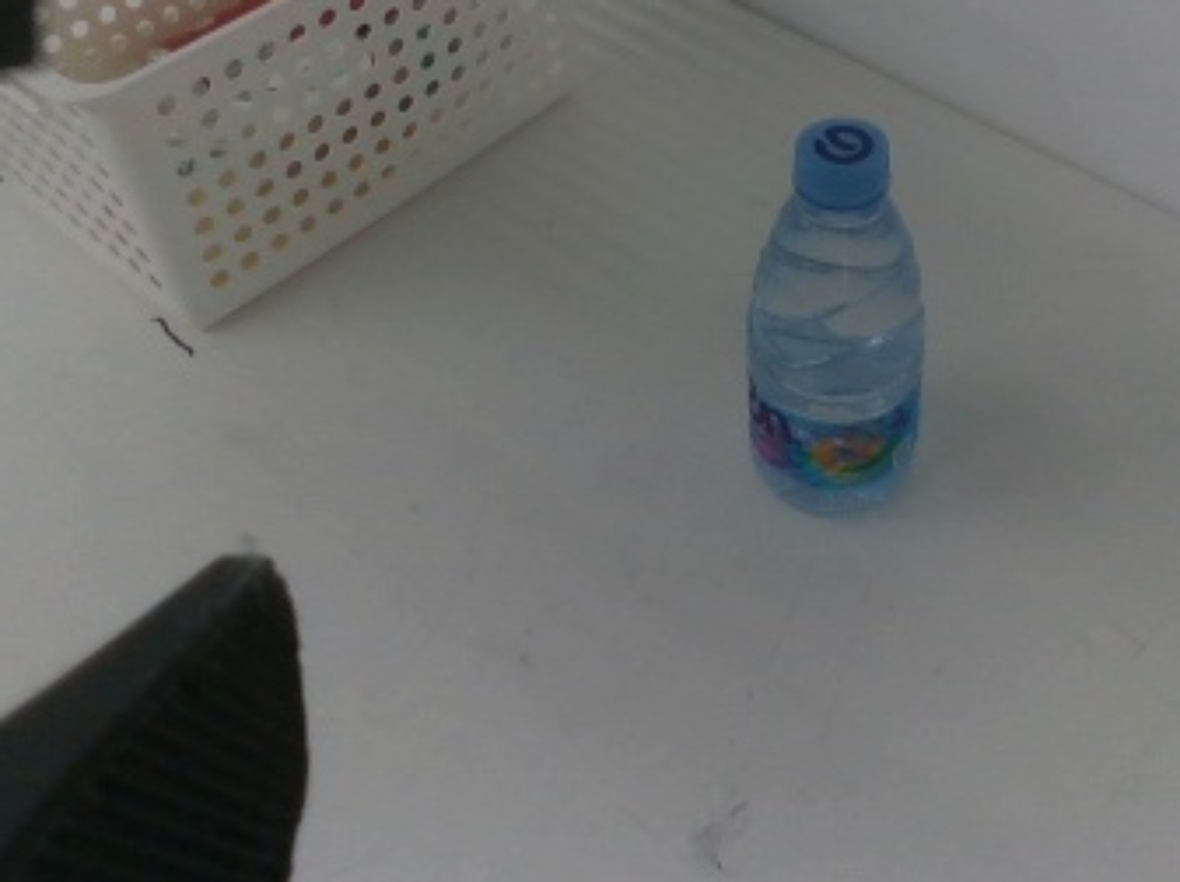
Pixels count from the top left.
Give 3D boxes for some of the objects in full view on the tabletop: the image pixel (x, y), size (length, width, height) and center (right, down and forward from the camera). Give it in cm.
1. blue plastic water bottle: [835, 309]; [5.4, 4.4, 18.6]; [8.7, -2.1, 55.4] cm

